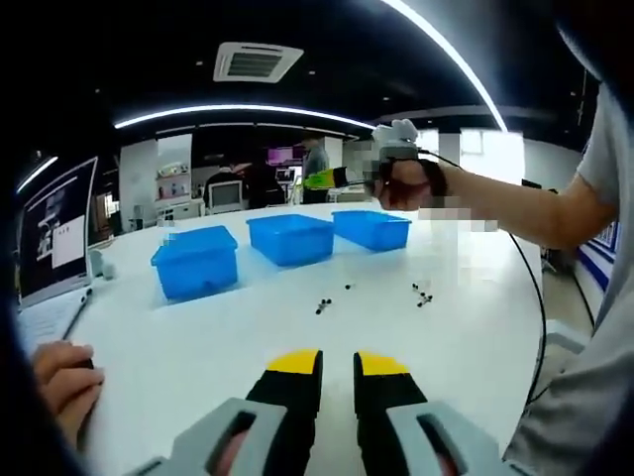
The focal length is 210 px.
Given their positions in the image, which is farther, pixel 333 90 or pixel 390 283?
pixel 333 90

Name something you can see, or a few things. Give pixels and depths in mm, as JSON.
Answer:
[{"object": "white table", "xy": [475, 327], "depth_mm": 166}]

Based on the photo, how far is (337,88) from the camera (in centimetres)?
258.9

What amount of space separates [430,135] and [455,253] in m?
4.99

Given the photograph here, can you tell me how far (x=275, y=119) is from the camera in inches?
154.58

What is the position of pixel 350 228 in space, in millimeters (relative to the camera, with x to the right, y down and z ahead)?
(42, -63, 456)

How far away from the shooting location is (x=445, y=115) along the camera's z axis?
3.02 metres

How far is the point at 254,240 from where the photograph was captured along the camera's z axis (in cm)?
39.8

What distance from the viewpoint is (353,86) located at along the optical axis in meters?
2.50

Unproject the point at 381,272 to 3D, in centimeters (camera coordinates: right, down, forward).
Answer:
(7.5, 2.2, 30.1)

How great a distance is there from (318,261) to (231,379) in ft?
0.80

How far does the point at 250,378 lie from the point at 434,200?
31.5 cm

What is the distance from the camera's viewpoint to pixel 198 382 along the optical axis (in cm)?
10.8

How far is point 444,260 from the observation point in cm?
35.0

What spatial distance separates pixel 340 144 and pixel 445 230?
5259mm

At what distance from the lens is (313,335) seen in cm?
17.1

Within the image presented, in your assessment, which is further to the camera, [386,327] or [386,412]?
[386,327]

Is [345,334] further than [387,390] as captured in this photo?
Yes
